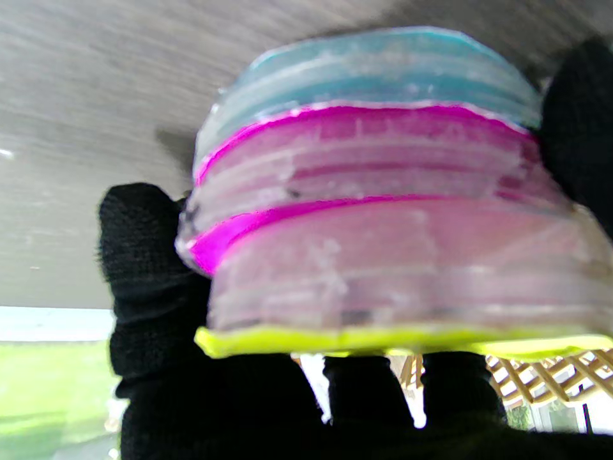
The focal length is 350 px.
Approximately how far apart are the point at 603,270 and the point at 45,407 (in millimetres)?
538

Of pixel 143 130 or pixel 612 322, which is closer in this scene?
pixel 612 322

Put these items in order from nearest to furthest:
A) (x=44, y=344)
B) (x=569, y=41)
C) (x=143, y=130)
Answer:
1. (x=569, y=41)
2. (x=143, y=130)
3. (x=44, y=344)

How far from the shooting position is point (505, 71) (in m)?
0.061

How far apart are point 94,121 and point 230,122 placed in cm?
3.7

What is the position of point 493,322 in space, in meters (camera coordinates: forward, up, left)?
(0.053, -0.015, -0.030)

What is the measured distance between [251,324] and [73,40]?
57mm

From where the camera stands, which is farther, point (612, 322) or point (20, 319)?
point (20, 319)

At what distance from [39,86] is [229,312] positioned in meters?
0.059

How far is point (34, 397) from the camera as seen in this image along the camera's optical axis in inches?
16.77

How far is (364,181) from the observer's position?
0.057 metres

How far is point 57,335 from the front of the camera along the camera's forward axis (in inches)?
18.11

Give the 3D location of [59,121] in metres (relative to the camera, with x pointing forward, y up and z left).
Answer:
(0.086, 0.025, 0.056)

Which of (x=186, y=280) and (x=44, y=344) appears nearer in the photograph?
(x=186, y=280)

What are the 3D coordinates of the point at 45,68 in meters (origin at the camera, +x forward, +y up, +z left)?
(0.070, 0.030, 0.048)

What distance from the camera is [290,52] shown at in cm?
6.4

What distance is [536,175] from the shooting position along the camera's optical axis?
0.059 metres

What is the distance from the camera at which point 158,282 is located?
0.283 feet

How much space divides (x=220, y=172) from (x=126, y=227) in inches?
1.27

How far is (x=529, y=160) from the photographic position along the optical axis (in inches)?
2.33

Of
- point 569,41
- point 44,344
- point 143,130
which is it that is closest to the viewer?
point 569,41

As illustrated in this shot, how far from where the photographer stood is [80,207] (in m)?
0.138

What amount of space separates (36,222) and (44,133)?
0.260ft
